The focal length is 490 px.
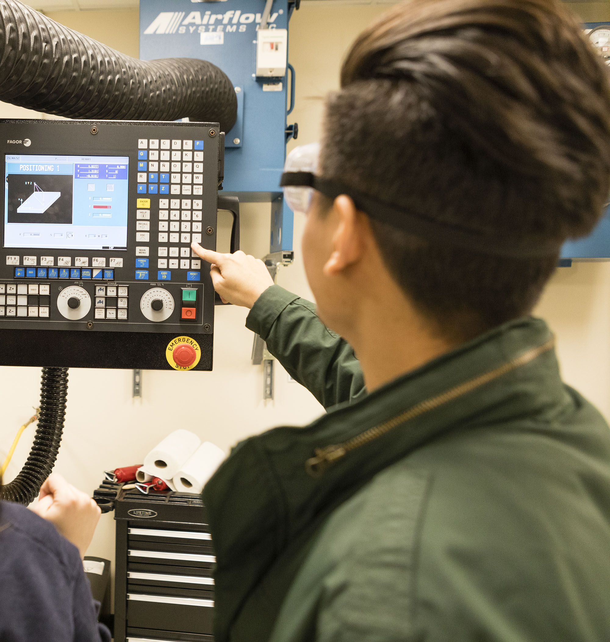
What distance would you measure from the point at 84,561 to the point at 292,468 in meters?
2.06

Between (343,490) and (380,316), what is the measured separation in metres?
0.18

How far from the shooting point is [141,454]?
2.12m

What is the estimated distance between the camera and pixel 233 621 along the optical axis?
1.57 ft

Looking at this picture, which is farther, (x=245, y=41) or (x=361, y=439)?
(x=245, y=41)

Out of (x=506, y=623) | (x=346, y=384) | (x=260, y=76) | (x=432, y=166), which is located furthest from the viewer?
(x=260, y=76)

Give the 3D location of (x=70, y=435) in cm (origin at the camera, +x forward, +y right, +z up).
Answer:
(212, -102, -50)

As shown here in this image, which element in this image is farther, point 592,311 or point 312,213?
point 592,311

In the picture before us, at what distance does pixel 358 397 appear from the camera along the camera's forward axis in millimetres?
924

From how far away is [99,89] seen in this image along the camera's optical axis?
1.00m

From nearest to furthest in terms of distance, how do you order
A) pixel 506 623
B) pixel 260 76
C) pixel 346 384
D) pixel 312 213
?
pixel 506 623
pixel 312 213
pixel 346 384
pixel 260 76

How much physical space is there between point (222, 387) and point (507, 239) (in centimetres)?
180

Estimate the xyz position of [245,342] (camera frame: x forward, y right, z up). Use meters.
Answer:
(2.11, -0.26, -0.09)

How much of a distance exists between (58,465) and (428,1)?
227 cm

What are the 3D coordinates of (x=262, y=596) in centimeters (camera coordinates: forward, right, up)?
(45, -4, -26)

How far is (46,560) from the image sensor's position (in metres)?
0.60

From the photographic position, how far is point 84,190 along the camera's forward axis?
94 cm

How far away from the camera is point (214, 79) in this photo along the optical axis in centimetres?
139

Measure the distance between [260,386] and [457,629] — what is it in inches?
71.8

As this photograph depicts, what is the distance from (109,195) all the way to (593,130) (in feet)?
2.69

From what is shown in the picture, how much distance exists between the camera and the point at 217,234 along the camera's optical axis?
217cm

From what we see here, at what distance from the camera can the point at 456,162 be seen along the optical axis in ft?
1.38

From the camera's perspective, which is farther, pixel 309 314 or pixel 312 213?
pixel 309 314
